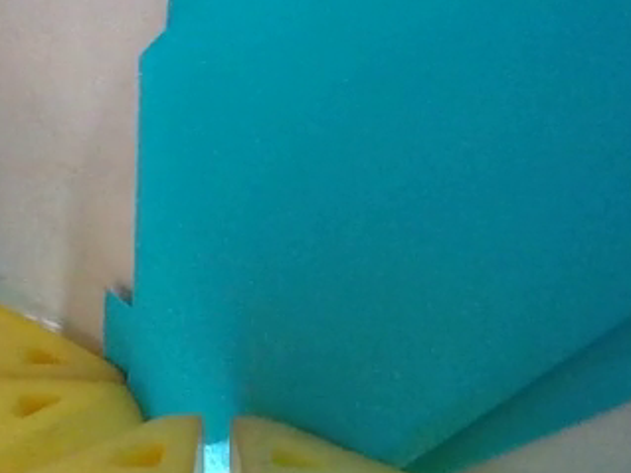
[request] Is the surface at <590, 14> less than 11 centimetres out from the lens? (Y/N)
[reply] Y
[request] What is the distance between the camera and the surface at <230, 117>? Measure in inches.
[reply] approx. 3.3 inches
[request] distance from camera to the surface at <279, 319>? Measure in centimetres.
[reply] approx. 8.9 centimetres
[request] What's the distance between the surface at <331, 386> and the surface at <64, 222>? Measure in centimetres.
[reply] approx. 5.0 centimetres
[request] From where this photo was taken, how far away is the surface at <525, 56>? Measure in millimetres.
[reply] approx. 62 millimetres
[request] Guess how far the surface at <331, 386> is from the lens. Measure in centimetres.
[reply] approx. 8.7 centimetres
